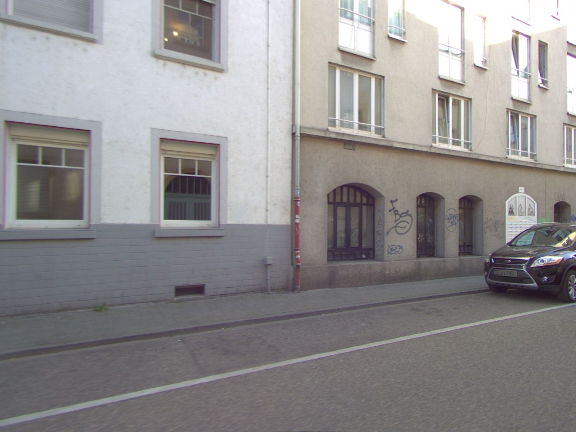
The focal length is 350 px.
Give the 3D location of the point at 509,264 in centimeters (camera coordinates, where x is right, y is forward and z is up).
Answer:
(486, 745, -101)

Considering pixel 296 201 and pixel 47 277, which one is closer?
pixel 47 277

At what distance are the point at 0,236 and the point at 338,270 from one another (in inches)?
245

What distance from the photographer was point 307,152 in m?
8.13

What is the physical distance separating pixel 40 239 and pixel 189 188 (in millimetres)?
9429

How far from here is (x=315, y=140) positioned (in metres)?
8.18

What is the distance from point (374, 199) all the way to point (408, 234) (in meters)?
1.30

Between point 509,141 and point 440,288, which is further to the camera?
point 509,141

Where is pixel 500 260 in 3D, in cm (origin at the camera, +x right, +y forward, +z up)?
(476, 762, -96)

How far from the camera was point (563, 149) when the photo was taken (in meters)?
13.2

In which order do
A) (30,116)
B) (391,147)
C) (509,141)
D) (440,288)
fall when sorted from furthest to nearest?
1. (509,141)
2. (391,147)
3. (440,288)
4. (30,116)

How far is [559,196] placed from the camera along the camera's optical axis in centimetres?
1260

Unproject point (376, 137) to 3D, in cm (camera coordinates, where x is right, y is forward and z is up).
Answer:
(224, 886, 192)

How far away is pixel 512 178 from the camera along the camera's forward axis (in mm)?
11407

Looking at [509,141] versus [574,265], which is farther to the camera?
[509,141]

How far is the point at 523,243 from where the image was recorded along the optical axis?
26.2 feet

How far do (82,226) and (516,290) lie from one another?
9.14m

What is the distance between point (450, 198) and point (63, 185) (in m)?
11.0

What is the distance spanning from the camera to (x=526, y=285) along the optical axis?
730cm

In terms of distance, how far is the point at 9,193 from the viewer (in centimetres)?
595

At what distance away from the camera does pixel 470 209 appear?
11.0 m

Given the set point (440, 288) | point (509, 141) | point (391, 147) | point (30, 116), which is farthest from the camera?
point (509, 141)

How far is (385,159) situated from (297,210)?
2.85 m
